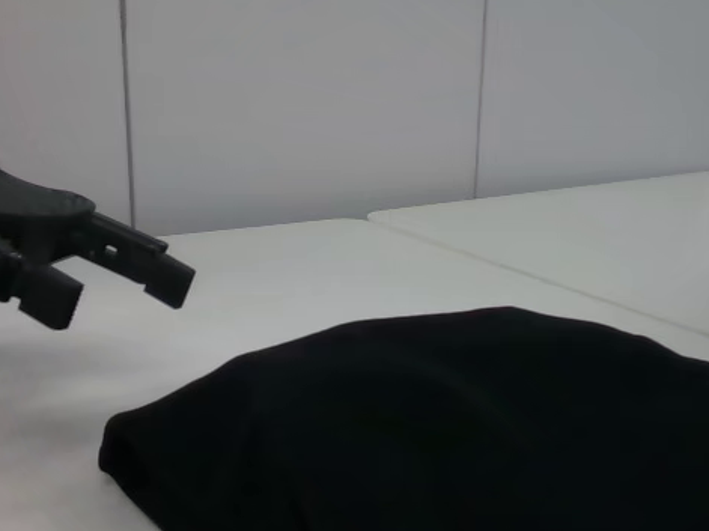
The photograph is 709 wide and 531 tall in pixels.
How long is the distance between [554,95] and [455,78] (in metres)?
0.14

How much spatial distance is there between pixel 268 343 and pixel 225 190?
14.70 inches

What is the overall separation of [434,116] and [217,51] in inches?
10.04

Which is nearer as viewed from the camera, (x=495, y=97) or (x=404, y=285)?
(x=404, y=285)

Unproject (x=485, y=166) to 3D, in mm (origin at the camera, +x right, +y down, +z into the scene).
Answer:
(150, -114, 1035)

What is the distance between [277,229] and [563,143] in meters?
0.42

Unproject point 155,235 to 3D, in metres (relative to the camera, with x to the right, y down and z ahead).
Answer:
(-0.186, -0.029, 0.865)

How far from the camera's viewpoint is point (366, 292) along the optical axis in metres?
0.65

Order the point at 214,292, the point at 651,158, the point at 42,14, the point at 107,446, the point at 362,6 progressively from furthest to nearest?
the point at 651,158 → the point at 362,6 → the point at 42,14 → the point at 214,292 → the point at 107,446

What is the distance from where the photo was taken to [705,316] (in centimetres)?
60.2

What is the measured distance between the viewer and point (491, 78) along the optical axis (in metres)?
1.01

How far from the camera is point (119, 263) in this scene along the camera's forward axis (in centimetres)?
48.1

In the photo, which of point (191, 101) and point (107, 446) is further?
point (191, 101)

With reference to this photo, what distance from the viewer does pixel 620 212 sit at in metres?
0.95

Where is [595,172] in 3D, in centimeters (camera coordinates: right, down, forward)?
(29.8, -11.6, 111.7)

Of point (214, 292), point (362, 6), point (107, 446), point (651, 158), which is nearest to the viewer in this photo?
point (107, 446)

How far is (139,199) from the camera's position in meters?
0.85

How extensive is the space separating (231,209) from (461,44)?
31.1 cm

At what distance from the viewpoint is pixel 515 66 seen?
1.02m

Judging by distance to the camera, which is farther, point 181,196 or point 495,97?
point 495,97

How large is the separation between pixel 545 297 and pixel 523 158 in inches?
17.55

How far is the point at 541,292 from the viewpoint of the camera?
2.152 ft

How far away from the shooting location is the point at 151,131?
84.1 cm
